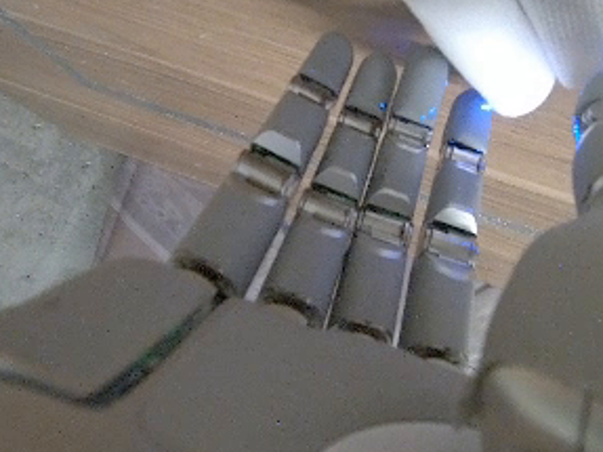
Comparing the surface at (188, 7) and the surface at (543, 19), the more distant object is the surface at (188, 7).
From the surface at (259, 244) to the surface at (471, 148) it is 0.067 m.
Comparing how far the surface at (72, 200) and the surface at (259, 244) are from the camera, the farther is the surface at (72, 200).
Between the surface at (188, 72) and the surface at (471, 148), the one closer to the camera is the surface at (471, 148).
The distance from the surface at (188, 7) to the surface at (543, 19) is 0.153 m.
From the lens, the surface at (196, 70) is about 0.285 m away.
